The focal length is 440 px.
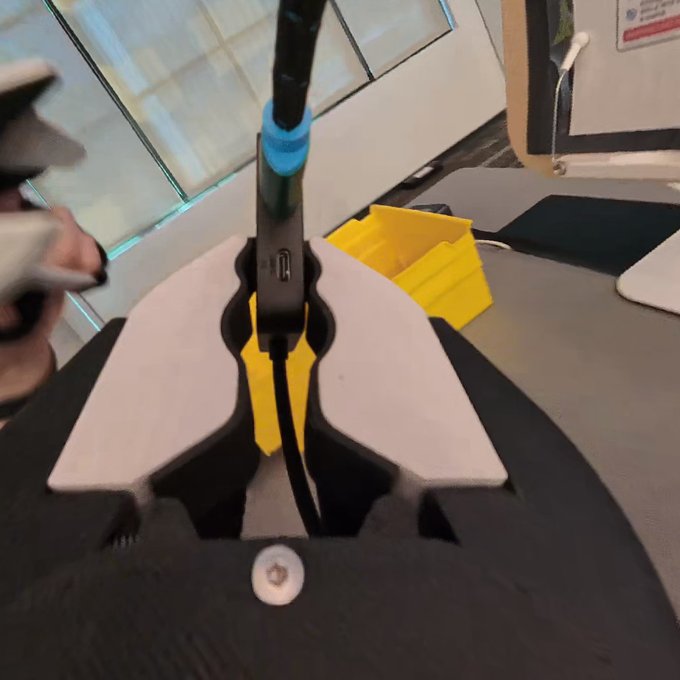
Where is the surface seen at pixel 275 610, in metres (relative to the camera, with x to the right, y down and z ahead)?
(-0.008, 0.028, 0.053)

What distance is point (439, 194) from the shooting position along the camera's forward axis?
0.799 metres

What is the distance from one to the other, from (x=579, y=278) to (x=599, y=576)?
461mm

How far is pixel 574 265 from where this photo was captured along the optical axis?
48.9 cm

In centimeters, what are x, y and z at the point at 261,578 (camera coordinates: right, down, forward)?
(-1.0, 2.6, 5.6)

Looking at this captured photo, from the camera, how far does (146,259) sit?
2.697m

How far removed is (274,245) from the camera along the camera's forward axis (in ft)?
0.368

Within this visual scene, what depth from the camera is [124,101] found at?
2370mm

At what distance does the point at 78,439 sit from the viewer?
0.224 feet

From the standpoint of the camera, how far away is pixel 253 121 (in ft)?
8.844

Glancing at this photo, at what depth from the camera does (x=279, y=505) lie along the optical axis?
436 millimetres

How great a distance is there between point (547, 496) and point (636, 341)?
374mm

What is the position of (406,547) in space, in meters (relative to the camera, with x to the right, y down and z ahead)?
(0.007, 0.023, 0.059)

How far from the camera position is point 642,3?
10.62 inches

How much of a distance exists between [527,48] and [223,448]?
0.417 m
